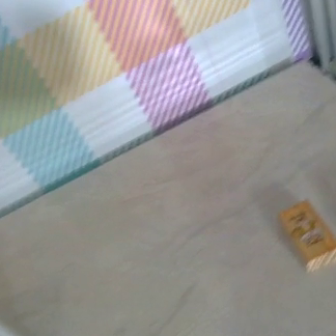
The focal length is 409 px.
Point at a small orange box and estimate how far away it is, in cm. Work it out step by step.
Pixel: (311, 233)
Opposite edges: (293, 246), (326, 224)
Span in pixels = sqrt((326 - 293)**2 + (246 - 224)**2) = 40 px
Physical span ~ 3.2 cm
Depth = focal length * physical span / span in pixels = 409 * 3.2 / 40 = 32.7 cm
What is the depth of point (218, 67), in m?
0.534
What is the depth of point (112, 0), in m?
0.448
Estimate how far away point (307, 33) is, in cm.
53.9
